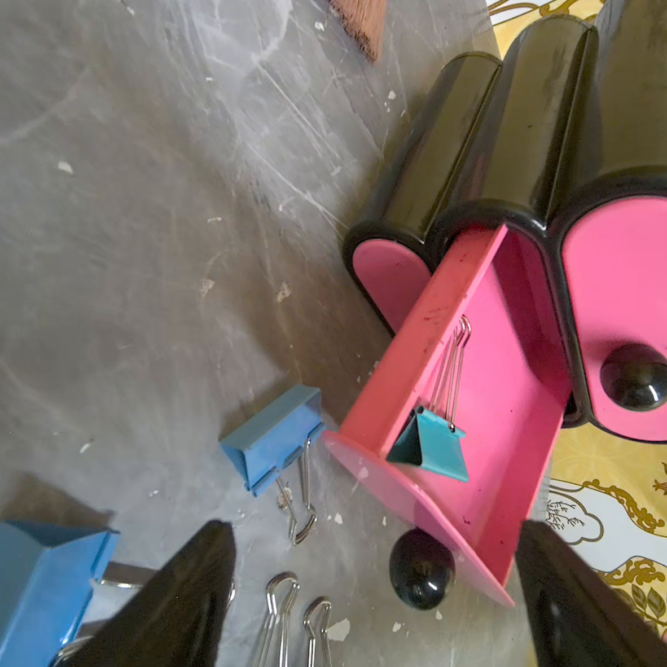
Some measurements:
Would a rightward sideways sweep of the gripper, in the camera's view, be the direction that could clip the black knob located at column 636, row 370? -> yes
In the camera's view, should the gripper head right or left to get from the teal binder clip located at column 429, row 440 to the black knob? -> right
